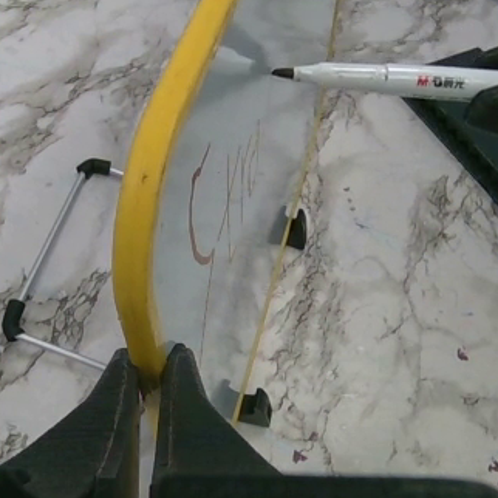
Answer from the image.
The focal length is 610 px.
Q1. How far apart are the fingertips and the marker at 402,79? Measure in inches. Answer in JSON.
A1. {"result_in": 4.8}

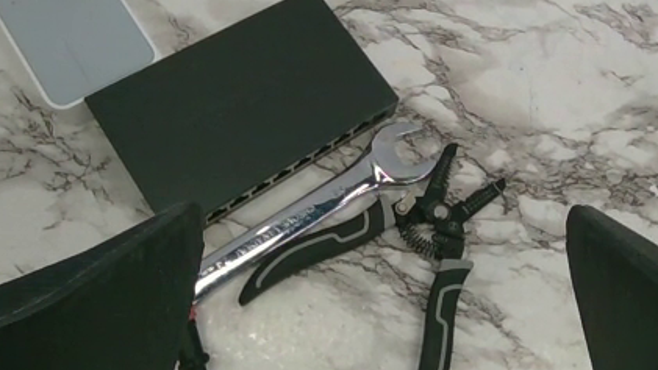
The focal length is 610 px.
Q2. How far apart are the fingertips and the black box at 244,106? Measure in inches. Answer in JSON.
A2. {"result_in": 9.5}

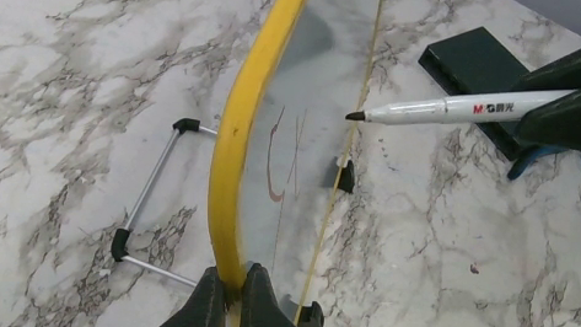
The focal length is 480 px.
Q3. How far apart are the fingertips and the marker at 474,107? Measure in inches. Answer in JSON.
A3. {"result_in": 4.2}

